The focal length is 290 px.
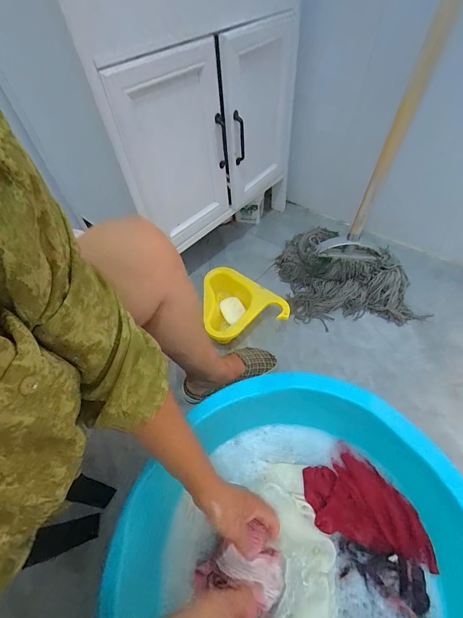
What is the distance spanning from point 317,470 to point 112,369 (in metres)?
0.389

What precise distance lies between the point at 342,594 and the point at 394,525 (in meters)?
0.121

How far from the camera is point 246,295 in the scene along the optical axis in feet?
2.575

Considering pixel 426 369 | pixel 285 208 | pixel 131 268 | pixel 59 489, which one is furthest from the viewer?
pixel 285 208

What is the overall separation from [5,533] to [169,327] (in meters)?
0.264

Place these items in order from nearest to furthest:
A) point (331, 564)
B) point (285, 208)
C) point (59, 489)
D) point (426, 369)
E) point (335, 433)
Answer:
point (59, 489) → point (331, 564) → point (335, 433) → point (426, 369) → point (285, 208)

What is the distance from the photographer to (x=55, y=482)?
249 millimetres

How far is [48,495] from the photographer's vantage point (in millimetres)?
240

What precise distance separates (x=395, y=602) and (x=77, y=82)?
0.897m

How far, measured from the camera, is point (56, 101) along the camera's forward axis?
20.03 inches

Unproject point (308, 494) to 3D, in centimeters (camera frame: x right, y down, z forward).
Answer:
(12.5, 30.0, 47.1)

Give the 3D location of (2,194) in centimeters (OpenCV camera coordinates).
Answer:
(-13.3, -6.6, 16.9)

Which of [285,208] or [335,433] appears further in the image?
[285,208]

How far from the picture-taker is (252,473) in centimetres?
50.2

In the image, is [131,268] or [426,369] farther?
[426,369]

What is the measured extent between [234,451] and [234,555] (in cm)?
14.7

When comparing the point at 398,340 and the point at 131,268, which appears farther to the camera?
the point at 398,340

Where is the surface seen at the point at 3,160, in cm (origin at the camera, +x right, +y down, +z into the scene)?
(-12.5, -8.1, 15.9)

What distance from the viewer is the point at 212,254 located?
102.6 centimetres

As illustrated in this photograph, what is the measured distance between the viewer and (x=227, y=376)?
0.622 meters

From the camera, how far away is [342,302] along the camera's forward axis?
797 mm

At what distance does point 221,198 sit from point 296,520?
2.477 feet

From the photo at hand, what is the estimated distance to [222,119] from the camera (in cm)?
65.4
